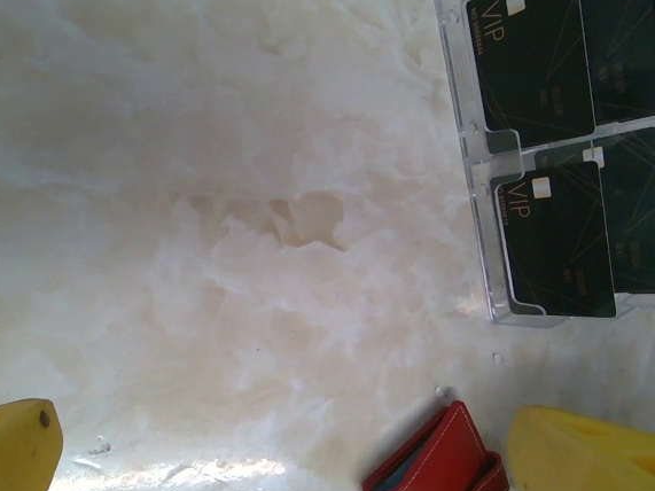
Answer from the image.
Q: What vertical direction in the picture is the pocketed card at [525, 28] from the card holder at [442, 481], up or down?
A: up
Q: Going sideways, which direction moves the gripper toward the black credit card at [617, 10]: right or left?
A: right
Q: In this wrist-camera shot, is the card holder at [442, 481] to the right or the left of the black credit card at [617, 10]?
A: left
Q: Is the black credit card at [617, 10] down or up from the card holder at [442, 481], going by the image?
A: up
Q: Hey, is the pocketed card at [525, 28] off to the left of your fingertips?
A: no
